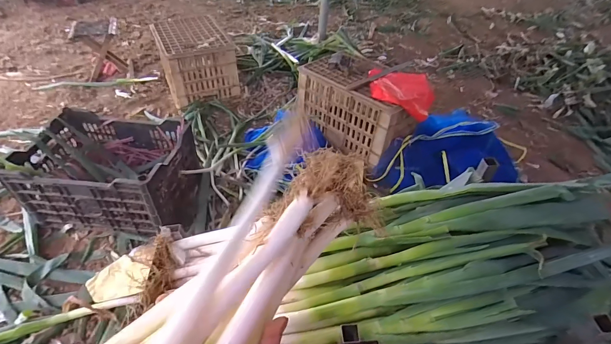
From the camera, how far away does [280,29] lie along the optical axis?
2482 millimetres

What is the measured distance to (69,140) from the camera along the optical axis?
1.10 metres

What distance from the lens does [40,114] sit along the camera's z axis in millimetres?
1517

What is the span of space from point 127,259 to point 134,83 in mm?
1216

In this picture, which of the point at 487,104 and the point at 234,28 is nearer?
the point at 487,104

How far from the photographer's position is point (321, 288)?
57.9 centimetres

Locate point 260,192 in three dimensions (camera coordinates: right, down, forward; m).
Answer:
(-0.053, 0.024, 0.370)

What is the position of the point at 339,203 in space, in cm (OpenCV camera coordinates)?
(4.4, 4.2, 41.6)

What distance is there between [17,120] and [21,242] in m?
0.81

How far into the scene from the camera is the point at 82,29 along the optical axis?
5.474ft

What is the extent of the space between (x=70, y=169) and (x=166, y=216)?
13.45 inches

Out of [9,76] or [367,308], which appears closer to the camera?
[367,308]

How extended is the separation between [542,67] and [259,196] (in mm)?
2377

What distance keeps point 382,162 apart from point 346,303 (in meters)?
0.78

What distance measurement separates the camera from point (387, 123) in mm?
1163

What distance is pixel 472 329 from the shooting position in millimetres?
513

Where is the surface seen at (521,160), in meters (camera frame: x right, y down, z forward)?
(0.952, -0.049, 1.386)

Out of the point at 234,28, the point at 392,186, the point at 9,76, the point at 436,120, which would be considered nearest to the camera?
the point at 392,186

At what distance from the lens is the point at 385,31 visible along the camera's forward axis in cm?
257.5

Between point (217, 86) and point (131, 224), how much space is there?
840 millimetres

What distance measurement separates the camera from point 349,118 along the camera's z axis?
128.0 cm

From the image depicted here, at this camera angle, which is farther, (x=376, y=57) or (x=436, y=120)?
(x=376, y=57)

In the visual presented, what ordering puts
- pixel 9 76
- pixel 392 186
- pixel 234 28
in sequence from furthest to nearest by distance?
pixel 234 28
pixel 9 76
pixel 392 186
